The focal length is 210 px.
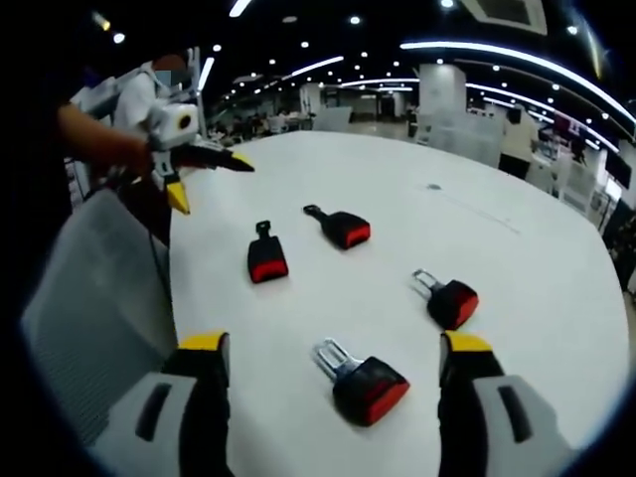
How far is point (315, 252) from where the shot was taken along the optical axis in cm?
30.3

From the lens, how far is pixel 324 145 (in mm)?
1003

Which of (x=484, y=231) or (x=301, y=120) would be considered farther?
(x=301, y=120)

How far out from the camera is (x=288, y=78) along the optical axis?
4.885 metres

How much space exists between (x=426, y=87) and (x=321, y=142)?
5251mm

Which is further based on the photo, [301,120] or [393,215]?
[301,120]

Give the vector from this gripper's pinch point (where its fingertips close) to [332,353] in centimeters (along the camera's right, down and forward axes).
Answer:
(0.2, 4.2, 5.3)

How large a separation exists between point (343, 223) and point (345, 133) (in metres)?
1.332

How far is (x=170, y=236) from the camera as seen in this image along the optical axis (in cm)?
38.4

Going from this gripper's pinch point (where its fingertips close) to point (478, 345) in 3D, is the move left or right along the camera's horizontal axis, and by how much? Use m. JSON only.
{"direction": "right", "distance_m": 0.074}

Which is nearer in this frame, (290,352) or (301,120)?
(290,352)

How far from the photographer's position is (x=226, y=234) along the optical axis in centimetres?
36.5

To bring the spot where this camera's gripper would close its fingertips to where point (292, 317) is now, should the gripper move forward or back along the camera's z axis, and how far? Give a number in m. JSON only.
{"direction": "forward", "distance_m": 0.089}

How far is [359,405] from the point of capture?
115 millimetres

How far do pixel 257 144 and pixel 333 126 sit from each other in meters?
0.616

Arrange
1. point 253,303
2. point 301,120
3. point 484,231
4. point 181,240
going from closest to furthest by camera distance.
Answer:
point 253,303
point 484,231
point 181,240
point 301,120

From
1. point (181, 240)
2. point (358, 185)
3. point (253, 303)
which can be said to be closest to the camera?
point (253, 303)

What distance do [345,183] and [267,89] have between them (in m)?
6.665

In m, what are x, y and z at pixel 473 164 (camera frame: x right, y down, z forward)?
(0.666, -0.355, 0.722)

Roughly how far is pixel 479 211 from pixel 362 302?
371 mm

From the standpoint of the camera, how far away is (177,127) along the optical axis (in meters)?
0.209

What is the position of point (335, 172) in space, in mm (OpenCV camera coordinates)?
(29, -212, 601)

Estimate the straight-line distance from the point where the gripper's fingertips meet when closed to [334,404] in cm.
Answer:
7.4

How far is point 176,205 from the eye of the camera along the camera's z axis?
0.209 m

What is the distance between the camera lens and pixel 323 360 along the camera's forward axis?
172 millimetres

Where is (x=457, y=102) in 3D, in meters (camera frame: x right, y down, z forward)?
(3.353, -3.570, 3.618)

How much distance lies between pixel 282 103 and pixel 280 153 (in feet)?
19.714
